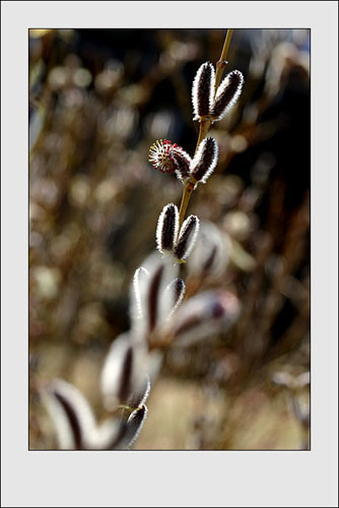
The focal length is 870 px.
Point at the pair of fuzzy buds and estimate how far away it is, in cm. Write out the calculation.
Pixel: (184, 161)
Edges: (149, 156), (216, 163)
Size in the image = √((216 − 149)² + (163 − 156)²) = 67 px
Actual size ≈ 3.3 cm
Depth = focal length × actual size / size in the image = 870 × 3.3 / 67 = 42.9 cm
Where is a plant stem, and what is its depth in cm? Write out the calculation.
Pixel: (205, 128)
Edges: (179, 226), (229, 28)
Size in the image = √((229 − 179)² + (226 − 28)²) = 204 px
Actual size ≈ 10.1 cm
Depth = focal length × actual size / size in the image = 870 × 10.1 / 204 = 43.1 cm
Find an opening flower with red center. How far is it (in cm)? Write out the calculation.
Pixel: (170, 157)
Edges: (151, 146), (188, 170)
Size in the image = √((188 − 151)² + (170 − 146)²) = 44 px
Actual size ≈ 2.2 cm
Depth = focal length × actual size / size in the image = 870 × 2.2 / 44 = 43.5 cm
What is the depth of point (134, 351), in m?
0.368
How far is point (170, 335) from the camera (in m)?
0.371
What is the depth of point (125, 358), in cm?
36.3
